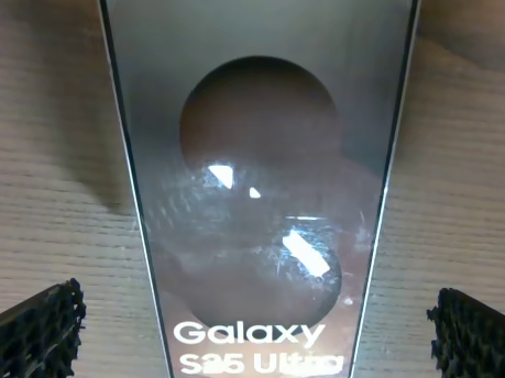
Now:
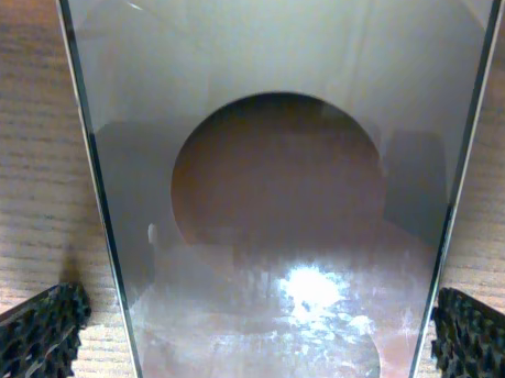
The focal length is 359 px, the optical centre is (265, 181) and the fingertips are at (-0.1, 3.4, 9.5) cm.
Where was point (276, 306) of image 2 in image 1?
[260, 227]
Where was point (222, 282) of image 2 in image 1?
[218, 207]
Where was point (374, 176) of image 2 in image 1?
[333, 123]
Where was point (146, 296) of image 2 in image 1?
[160, 217]
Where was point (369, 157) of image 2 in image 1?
[328, 107]
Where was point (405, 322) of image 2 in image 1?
[359, 238]
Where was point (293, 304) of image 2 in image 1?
[273, 225]
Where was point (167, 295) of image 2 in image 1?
[176, 216]
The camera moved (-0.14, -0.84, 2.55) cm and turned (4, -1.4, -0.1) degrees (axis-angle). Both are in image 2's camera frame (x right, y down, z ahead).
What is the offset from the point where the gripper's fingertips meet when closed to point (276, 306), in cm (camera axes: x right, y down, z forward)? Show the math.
Same point in image 1: (260, 227)
Lens distortion: small
Corrected for the turn = (260, 227) rotated by (-4, 1.4, 0.1) degrees = (269, 253)
Disparity in y = 253 - 306 = -53 px
Pixels from centre = 253 - 181 = 72 px
Depth = (focal length * move down - pixels from centre * move ahead) / disparity = (359 * (-0.84) - 72 * 2.55) / (-53) = (-301.56 - 183.6) / (-53) = -485.16 / (-53) = 9.2 cm
Right of the camera = (x - centre x) * depth / focal length = (276 - 265) * 9.2 / 359 = 0.3 cm
Down from the camera = (y - centre y) * depth / focal length = (306 - 181) * 9.2 / 359 = 3.2 cm
Offset = (right, down, depth) - fingertips = (0.3, 3.2, 9.2) - (-0.1, 3.4, 9.5) = (0.4, -0.2, -0.3) cm
If I closed now, would that point be between the fingertips? yes
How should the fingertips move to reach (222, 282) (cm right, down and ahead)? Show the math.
Same point in image 1: (218, 207)
Lens distortion: small
Corrected for the turn = (218, 207) rotated by (-4, 1.4, 0.1) degrees = (227, 232)
Disparity in y = 232 - 282 = -50 px
Pixels from centre = 232 - 181 = 51 px
Depth = (focal length * move down - pixels from centre * move ahead) / disparity = (359 * (-0.84) - 51 * 2.55) / (-50) = (-301.56 - 130.05) / (-50) = -431.61 / (-50) = 8.6 cm
Right of the camera = (x - centre x) * depth / focal length = (222 - 265) * 8.6 / 359 = -1.0 cm
Down from the camera = (y - centre y) * depth / focal length = (282 - 181) * 8.6 / 359 = 2.4 cm
Offset = (right, down, depth) - fingertips = (-1.0, 2.4, 8.6) - (-0.1, 3.4, 9.5) = (-0.9, -1.0, -0.9) cm
If I closed now, would that point be between the fingertips? maybe
